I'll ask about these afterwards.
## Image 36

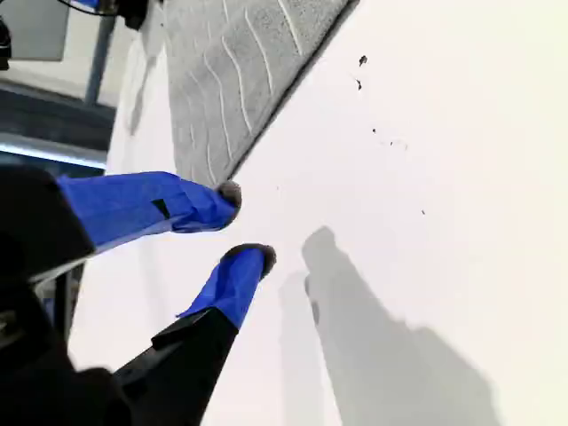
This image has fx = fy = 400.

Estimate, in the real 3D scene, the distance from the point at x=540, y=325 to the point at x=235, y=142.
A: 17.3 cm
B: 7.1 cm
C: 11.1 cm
A

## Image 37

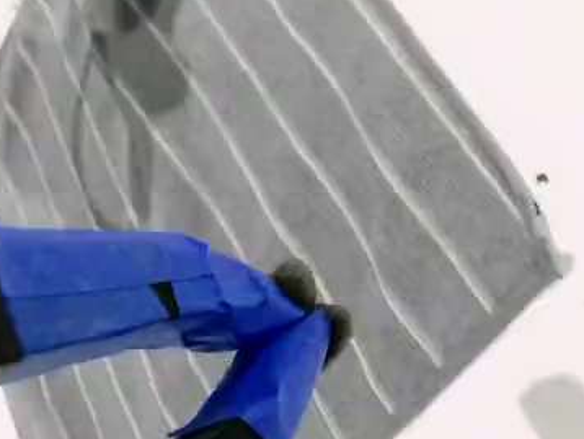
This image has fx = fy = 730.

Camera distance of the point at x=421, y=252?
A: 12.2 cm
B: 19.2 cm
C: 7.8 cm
B

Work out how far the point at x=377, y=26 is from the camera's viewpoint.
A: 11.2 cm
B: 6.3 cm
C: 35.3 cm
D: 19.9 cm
D

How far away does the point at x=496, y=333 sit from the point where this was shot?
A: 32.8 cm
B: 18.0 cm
B

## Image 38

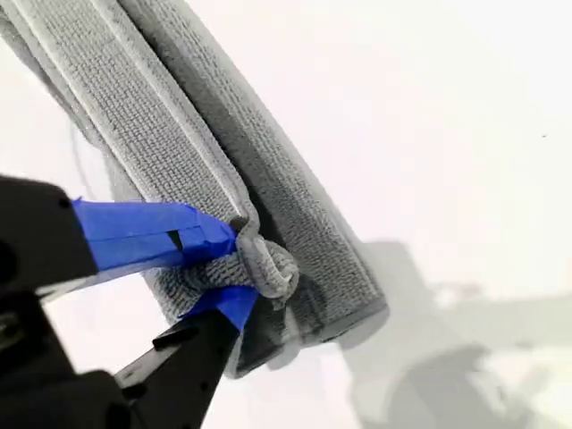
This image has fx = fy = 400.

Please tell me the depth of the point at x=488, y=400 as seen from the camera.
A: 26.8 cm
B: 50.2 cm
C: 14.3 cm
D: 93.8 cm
C

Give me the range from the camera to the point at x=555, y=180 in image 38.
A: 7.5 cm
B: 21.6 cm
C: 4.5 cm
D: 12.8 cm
D

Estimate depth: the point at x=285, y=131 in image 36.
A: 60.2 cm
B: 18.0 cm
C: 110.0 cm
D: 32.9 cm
B

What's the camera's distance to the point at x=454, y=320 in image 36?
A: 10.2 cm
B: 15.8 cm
A

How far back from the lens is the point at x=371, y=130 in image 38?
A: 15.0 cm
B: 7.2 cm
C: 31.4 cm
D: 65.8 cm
A

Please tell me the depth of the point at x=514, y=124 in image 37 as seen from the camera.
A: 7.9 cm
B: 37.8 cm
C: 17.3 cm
C

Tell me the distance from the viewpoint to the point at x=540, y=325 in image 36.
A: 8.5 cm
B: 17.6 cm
A

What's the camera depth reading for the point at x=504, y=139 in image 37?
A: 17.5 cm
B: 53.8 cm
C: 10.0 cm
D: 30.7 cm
A

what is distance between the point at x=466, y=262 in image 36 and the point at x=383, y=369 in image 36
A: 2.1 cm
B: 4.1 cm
B

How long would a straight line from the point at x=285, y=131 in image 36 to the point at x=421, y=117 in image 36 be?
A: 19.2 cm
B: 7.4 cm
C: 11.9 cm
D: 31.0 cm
B

